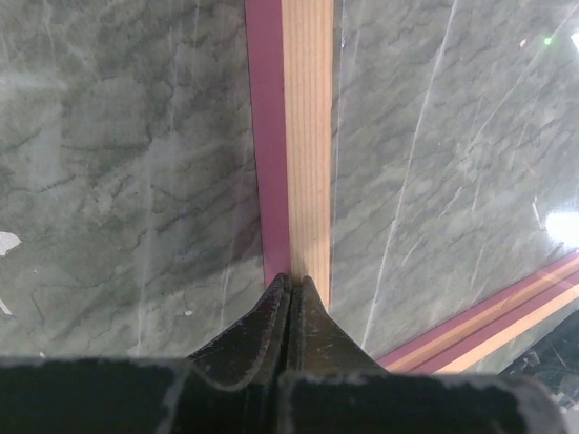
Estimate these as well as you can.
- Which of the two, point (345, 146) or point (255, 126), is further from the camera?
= point (345, 146)
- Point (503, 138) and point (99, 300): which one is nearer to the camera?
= point (99, 300)
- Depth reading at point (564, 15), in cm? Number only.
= 19.5
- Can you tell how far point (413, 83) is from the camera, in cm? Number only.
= 16.6
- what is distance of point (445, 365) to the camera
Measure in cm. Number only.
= 25.7
